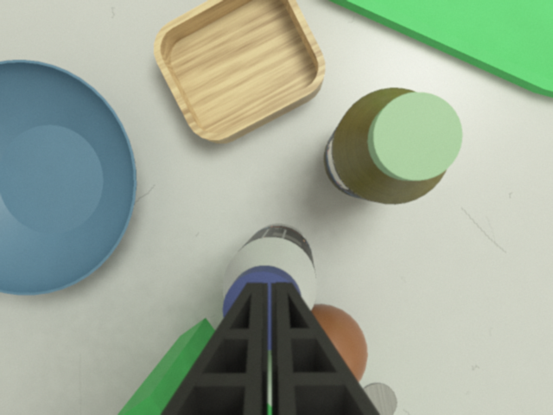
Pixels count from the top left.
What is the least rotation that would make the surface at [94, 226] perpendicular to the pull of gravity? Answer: around 33°
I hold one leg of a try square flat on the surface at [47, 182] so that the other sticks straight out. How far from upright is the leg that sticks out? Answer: around 0°
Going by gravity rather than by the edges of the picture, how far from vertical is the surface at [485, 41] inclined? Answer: around 90°
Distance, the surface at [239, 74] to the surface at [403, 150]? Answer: around 0.159 m
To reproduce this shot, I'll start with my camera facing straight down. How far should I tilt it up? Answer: around 4°
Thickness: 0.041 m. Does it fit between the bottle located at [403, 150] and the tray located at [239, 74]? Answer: no
